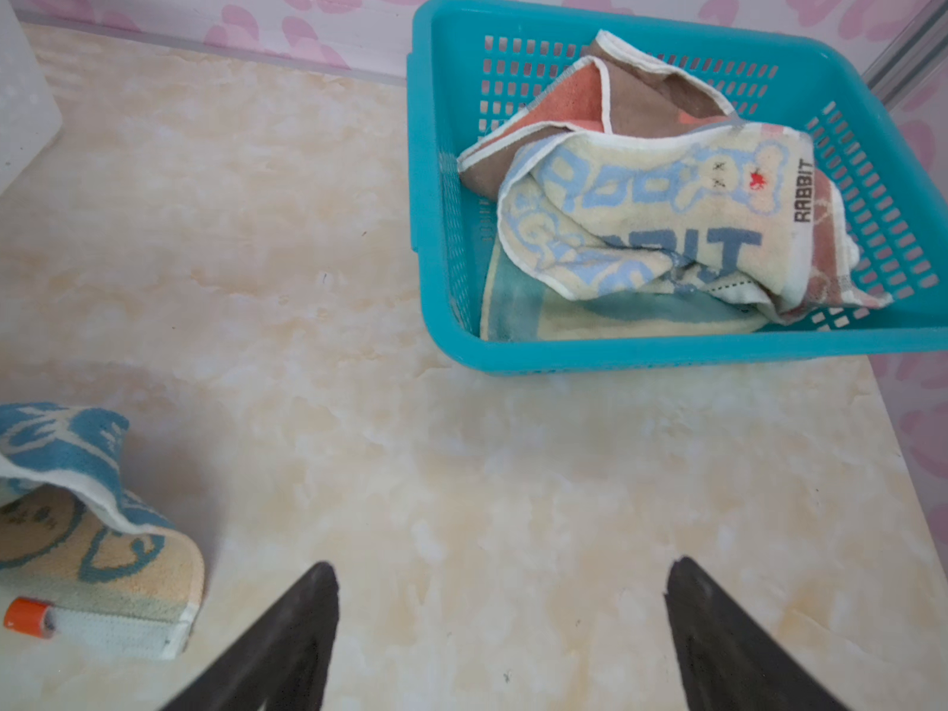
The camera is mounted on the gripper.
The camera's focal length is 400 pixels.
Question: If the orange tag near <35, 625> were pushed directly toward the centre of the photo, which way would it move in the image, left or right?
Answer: right

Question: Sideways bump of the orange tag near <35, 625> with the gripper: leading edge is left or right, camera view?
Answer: left

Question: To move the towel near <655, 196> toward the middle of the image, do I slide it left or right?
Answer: left

